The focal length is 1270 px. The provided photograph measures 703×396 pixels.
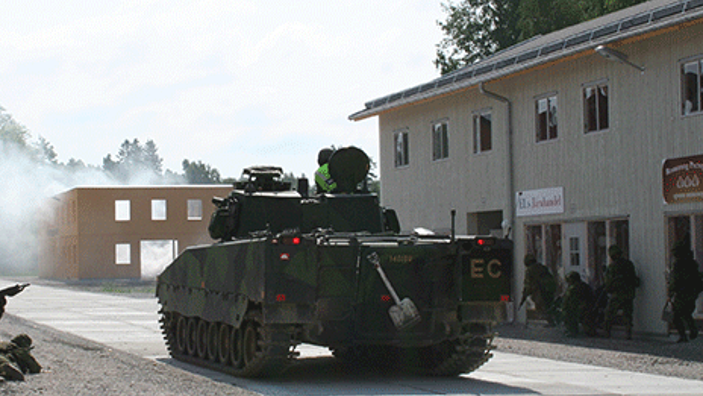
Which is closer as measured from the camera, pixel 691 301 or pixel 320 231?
pixel 320 231

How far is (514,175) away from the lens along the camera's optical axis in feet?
89.0

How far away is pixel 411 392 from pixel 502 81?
14875mm

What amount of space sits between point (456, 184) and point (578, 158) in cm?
524

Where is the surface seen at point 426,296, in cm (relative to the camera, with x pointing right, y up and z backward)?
(87, -115, -1503)

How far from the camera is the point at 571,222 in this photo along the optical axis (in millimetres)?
24947

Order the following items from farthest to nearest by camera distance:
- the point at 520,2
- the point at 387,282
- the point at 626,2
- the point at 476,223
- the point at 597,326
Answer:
1. the point at 520,2
2. the point at 626,2
3. the point at 476,223
4. the point at 597,326
5. the point at 387,282

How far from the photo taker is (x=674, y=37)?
21978 mm

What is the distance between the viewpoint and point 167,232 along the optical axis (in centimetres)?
6508

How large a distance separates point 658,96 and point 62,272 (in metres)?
53.6

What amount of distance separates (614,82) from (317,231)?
10.6m

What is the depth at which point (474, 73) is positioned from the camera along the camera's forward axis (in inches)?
1108

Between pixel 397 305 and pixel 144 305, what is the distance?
22165mm

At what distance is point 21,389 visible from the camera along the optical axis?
497 inches

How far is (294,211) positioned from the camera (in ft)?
57.6

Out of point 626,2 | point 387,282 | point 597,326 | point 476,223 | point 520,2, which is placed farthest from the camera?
point 520,2

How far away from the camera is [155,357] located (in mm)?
18653

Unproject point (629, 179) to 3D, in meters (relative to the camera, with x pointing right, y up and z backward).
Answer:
(4.92, 0.32, -23.09)

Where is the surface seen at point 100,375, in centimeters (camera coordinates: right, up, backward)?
(-288, -204, -1449)

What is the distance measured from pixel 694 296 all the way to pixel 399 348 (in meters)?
6.21

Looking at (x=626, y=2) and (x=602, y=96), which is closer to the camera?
(x=602, y=96)

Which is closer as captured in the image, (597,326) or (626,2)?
(597,326)

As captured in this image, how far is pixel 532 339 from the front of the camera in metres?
22.7
